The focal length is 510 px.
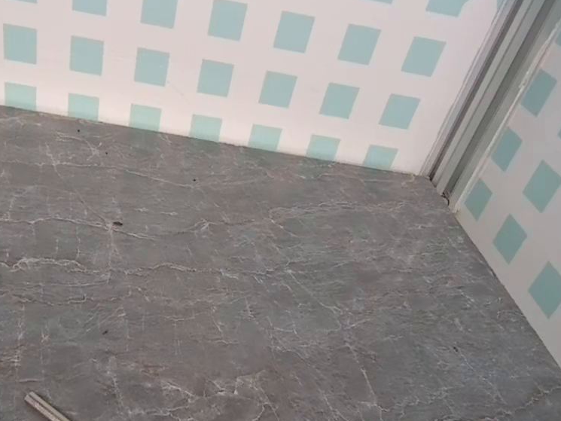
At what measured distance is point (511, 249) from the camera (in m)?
0.479

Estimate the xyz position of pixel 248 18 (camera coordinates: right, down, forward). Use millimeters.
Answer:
(-33, -157, 456)

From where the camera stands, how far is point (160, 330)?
0.267 m

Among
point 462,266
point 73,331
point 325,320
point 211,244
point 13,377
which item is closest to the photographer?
point 13,377

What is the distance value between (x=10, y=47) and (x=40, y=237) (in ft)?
0.735

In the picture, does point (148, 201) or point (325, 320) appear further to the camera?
point (148, 201)

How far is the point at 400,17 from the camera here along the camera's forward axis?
0.481 m

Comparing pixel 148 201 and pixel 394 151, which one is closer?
pixel 148 201

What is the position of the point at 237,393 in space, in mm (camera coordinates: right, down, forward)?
(-23, 86, 251)

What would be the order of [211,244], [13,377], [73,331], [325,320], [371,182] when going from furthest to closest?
1. [371,182]
2. [211,244]
3. [325,320]
4. [73,331]
5. [13,377]

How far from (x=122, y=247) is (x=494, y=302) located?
0.256 metres

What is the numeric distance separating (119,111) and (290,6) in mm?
178

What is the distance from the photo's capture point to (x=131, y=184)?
0.368 m

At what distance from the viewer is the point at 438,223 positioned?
45.2 centimetres

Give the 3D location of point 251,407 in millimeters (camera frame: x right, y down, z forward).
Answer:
(-16, 91, 247)

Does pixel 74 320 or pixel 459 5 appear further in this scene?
pixel 459 5

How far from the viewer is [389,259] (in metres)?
0.390

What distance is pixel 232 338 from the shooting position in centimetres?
27.9

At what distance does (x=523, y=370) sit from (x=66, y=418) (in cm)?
26.6

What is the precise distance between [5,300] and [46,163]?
0.454 feet

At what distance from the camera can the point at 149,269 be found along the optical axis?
0.301 m

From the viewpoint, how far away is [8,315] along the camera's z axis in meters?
0.239

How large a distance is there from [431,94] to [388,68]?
0.170ft
